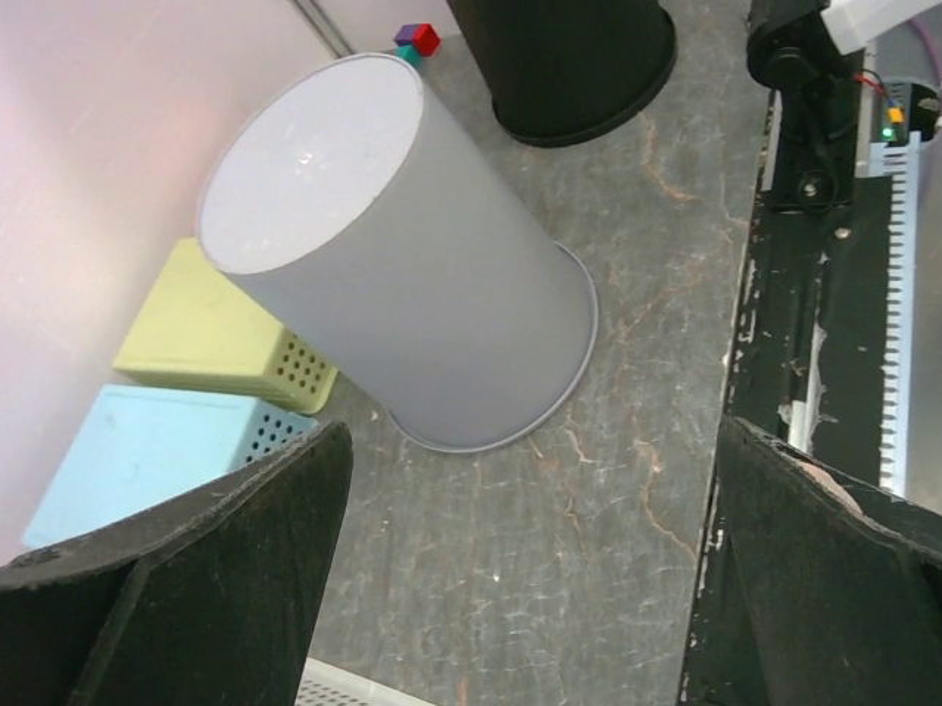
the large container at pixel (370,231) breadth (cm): 18.0
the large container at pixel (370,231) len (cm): 33.9
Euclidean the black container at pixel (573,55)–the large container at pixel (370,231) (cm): 38.2
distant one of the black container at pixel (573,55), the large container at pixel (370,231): black container
